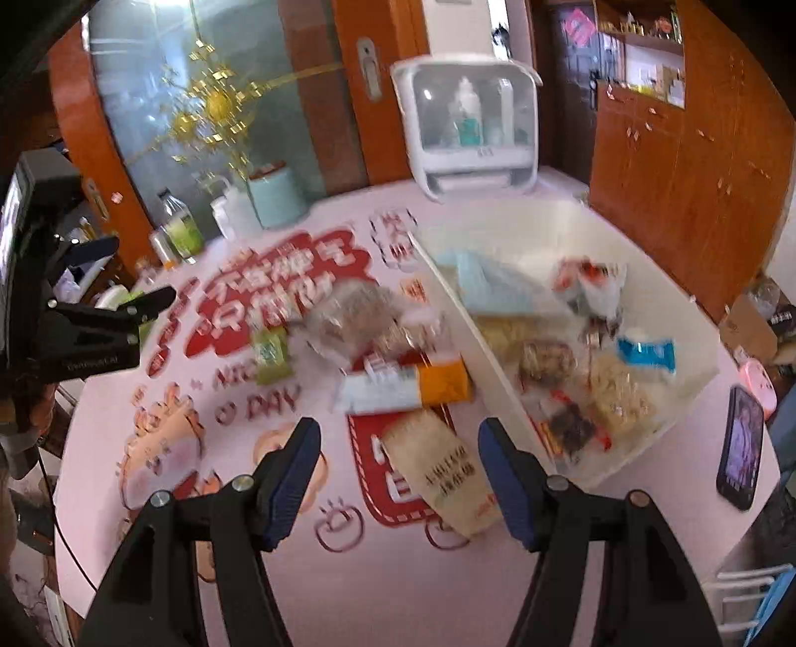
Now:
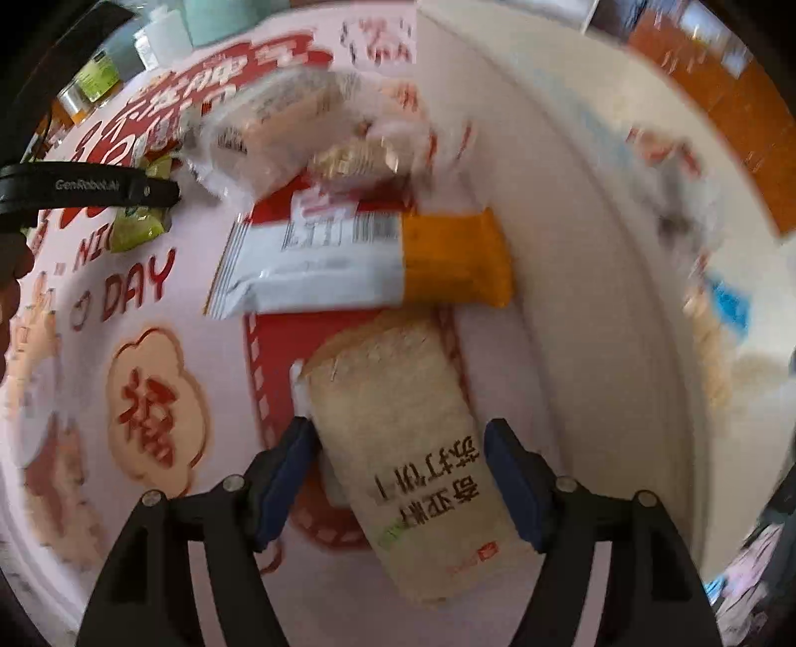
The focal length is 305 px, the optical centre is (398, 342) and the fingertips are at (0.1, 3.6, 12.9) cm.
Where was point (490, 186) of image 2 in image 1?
[459, 345]
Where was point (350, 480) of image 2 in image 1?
[413, 479]
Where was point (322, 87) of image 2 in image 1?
[373, 300]
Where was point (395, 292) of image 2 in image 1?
[417, 401]
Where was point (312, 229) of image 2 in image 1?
[378, 375]
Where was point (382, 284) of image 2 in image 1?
[411, 397]
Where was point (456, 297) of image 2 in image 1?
[445, 400]
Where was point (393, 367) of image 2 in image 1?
[419, 429]
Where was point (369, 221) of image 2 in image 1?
[404, 371]
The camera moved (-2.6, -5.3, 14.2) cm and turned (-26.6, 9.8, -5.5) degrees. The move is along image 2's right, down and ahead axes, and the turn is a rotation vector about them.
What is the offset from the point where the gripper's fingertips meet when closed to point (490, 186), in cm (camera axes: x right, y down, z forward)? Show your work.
Match in image 1: (459, 345)
Lens distortion: too large to triangulate
Depth by eye ≈ 12.3 cm
Right of the camera ≈ 4.2 cm
Down from the camera ≈ -7.2 cm
From the fingertips = (right, down, depth) - fingertips = (4.2, -7.2, 12.3) - (0.1, 3.6, 12.9) = (4.1, -10.8, -0.6) cm
Between the fingers? no
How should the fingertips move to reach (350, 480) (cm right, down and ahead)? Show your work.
Match in image 1: (413, 479)
Lens distortion: too large to triangulate
Depth by eye ≈ 10.7 cm
Right of the camera ≈ -1.8 cm
Down from the camera ≈ 5.3 cm
From the fingertips = (right, down, depth) - fingertips = (-1.8, 5.3, 10.7) - (0.1, 3.6, 12.9) = (-1.9, 1.7, -2.2) cm
Between the fingers? maybe
